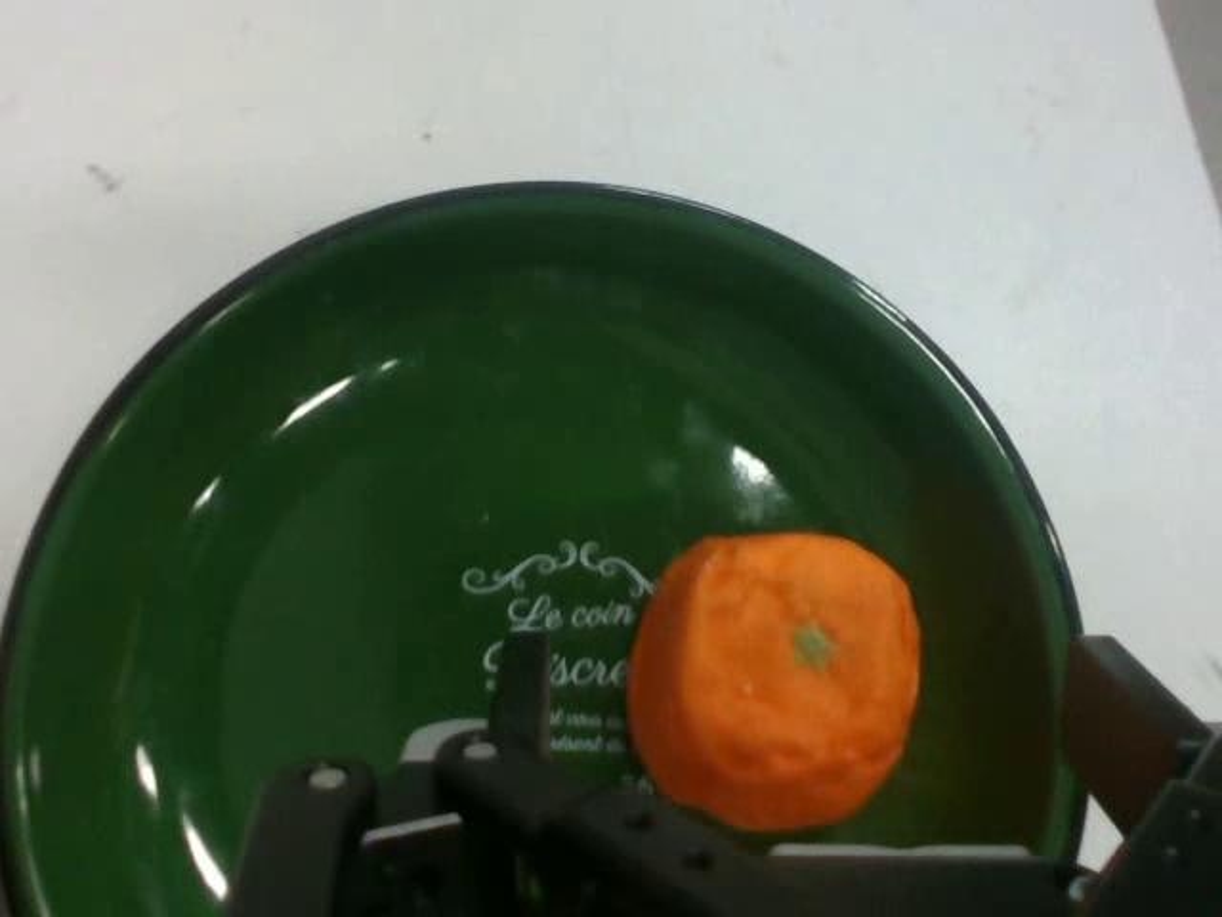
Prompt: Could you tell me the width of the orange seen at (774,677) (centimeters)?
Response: I'd put it at 6.2 cm.

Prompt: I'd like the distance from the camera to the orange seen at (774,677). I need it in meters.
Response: Maybe 0.219 m.

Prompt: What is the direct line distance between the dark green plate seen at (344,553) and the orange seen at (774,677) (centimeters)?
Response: My estimate is 11.0 cm.

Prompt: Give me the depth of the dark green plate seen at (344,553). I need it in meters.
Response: 0.274 m from the camera.

